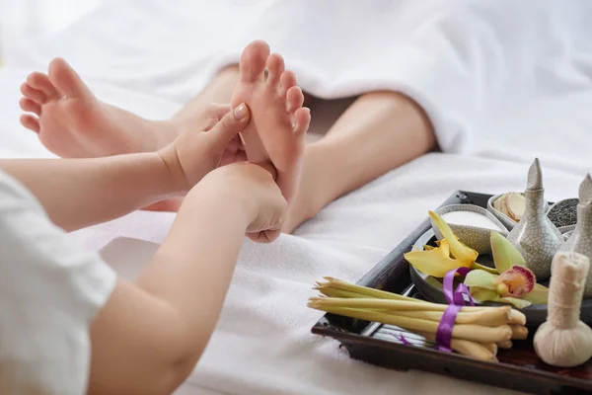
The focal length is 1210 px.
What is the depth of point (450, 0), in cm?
181.4
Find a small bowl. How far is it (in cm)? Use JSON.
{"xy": [471, 231], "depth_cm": 125.4}
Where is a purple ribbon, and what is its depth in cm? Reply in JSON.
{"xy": [452, 307], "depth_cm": 112.4}
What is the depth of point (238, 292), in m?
1.290
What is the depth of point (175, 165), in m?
1.364
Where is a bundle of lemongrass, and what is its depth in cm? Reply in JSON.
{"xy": [426, 317], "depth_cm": 112.2}
